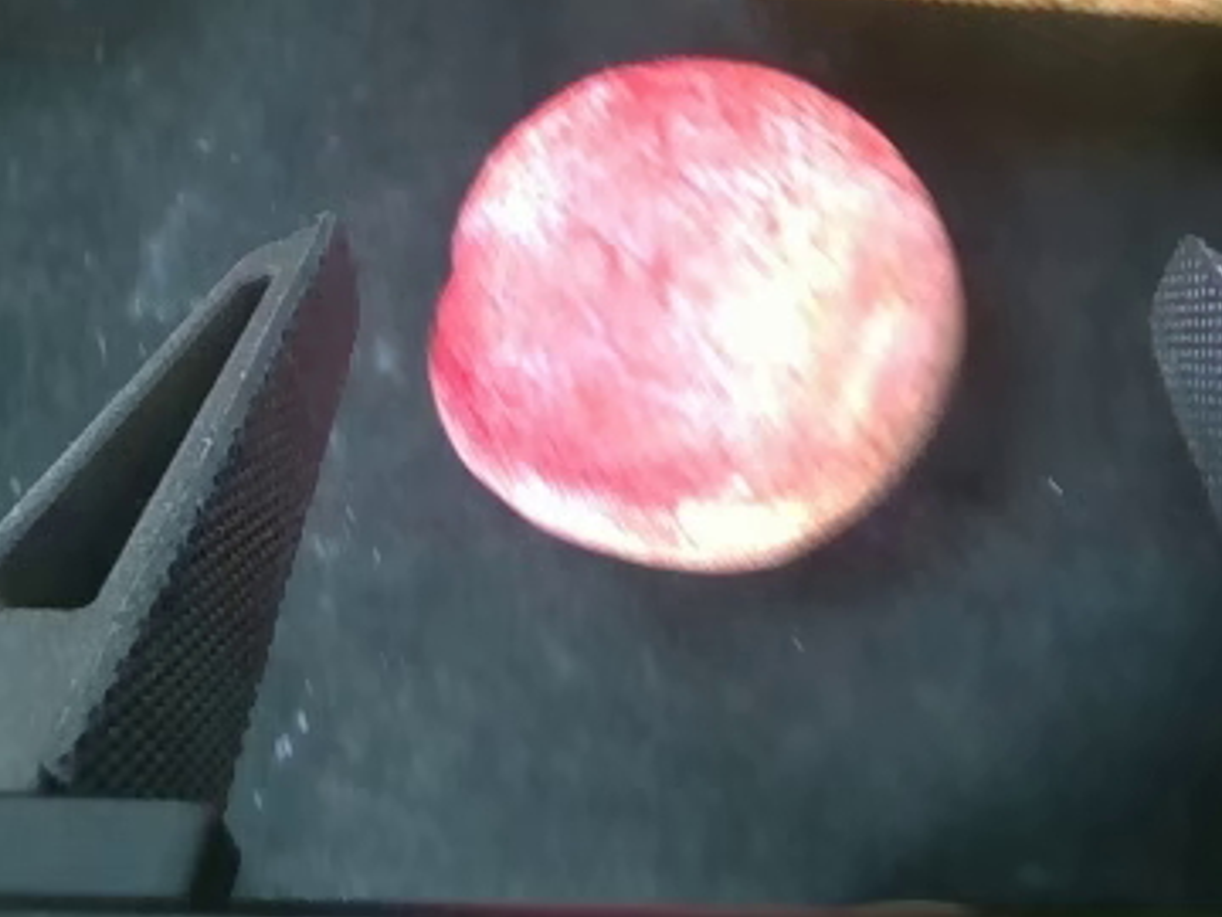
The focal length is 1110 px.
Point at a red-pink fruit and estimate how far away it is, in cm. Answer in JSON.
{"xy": [697, 310], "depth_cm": 11.8}
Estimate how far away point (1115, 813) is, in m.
0.181
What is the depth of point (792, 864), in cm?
18.8
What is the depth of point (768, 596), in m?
0.185
